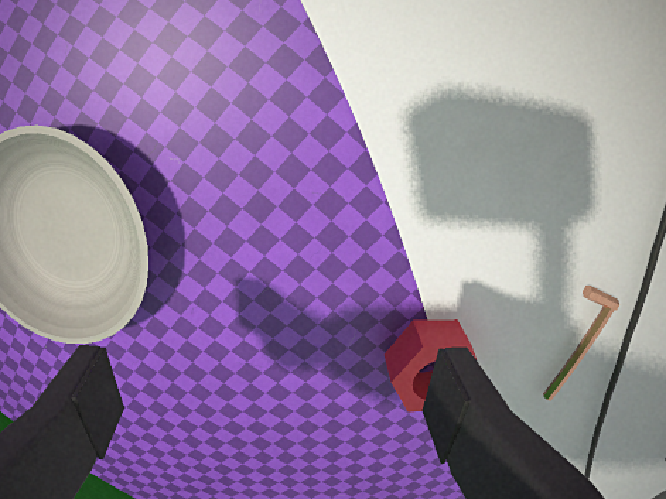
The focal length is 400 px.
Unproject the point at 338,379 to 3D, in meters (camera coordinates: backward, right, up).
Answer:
(-0.191, 0.004, -0.064)

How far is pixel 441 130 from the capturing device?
146 mm

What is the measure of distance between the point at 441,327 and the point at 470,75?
0.106 m

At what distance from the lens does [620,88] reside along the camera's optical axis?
14.0 centimetres

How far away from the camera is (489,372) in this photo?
0.195m

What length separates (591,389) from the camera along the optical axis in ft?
0.688

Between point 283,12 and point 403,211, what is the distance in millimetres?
88

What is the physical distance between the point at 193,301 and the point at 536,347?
0.175 metres

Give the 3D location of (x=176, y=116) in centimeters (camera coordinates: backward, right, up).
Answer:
(-13.7, -5.8, 5.1)

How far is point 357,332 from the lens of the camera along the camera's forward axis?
0.591 ft

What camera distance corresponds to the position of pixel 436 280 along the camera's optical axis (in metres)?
0.171

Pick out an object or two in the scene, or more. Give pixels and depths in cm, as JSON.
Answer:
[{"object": "nut", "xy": [417, 354], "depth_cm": 16.1}, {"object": "hex key", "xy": [587, 339], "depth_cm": 18.7}, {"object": "bowl", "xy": [54, 235], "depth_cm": 14.7}]

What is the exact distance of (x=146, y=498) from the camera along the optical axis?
0.765ft

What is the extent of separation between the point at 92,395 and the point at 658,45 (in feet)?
0.839

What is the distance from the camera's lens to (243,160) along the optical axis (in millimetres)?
146
